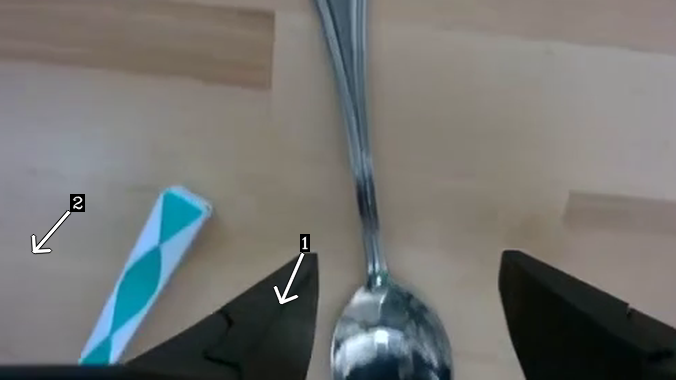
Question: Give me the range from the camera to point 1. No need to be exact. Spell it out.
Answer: eight centimetres

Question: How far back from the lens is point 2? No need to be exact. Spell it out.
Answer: fifteen centimetres

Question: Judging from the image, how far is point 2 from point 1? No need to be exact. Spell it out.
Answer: eleven centimetres

